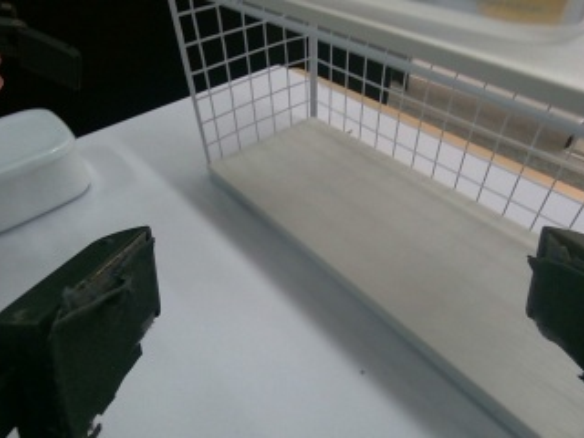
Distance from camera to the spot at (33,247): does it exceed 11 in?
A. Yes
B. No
A. Yes
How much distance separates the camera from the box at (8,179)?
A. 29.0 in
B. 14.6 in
B. 14.6 in
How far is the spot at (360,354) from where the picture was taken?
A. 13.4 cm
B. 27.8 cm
B. 27.8 cm
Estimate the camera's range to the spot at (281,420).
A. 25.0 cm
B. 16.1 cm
A. 25.0 cm
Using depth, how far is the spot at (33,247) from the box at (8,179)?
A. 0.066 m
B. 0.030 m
A. 0.066 m
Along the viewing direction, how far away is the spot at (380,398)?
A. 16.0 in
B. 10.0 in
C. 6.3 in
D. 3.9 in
B. 10.0 in
